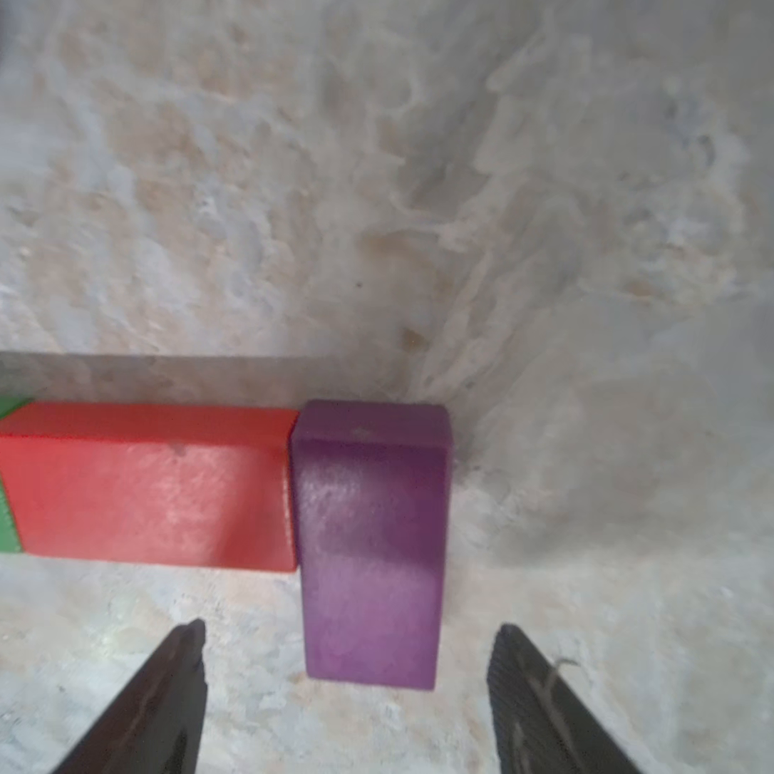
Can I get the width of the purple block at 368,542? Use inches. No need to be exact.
1 in
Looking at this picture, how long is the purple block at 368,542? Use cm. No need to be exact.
6 cm
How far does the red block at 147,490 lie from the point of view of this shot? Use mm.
97 mm
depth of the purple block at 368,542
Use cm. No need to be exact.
9 cm
